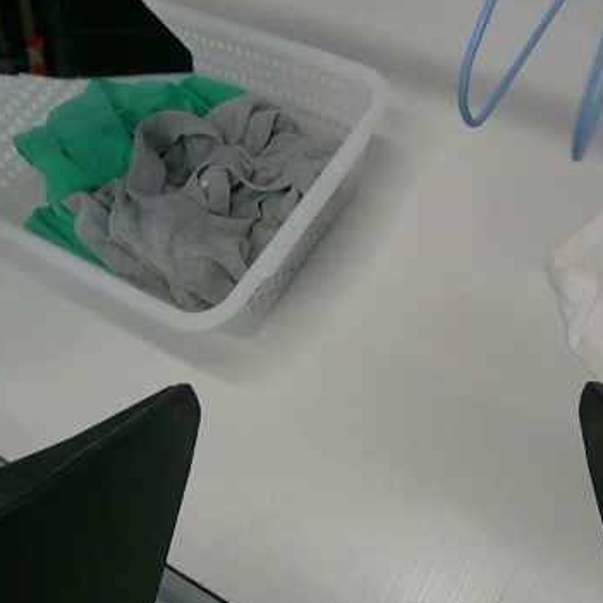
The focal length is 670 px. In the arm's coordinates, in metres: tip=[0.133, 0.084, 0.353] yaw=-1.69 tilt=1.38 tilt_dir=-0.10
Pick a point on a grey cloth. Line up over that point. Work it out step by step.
Grey cloth: pixel (212, 184)
Where the gripper would land: (453, 592)
Error right in the picture ≈ -0.167 m
Error up in the picture ≈ 0.281 m
Picture right, in the arm's axes = (cos(yaw), sin(yaw)) = (cos(-1.69), sin(-1.69)) = (-0.119, -0.993)
Picture up, in the arm's axes = (-sin(yaw), cos(yaw)) = (0.993, -0.119)
Move = error right × picture right + error up × picture up = -0.167 × (-0.119, -0.993) + 0.281 × (0.993, -0.119) = (0.299, 0.132) m
New position = tip + move = (0.133, 0.084) + (0.299, 0.132) = (0.432, 0.216) m
Distance to move = √(0.299² + 0.132²) = 0.327 m
Lined up to begin with (within 0.02 m)? 0.327 ≥ 0.02, so no
